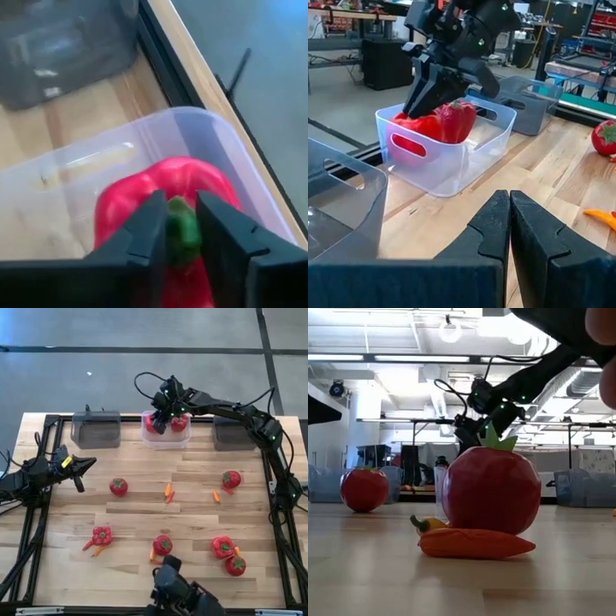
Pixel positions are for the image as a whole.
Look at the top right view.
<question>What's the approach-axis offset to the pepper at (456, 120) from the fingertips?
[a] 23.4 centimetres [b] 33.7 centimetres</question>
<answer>b</answer>
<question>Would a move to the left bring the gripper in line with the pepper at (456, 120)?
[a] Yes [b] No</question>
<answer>a</answer>
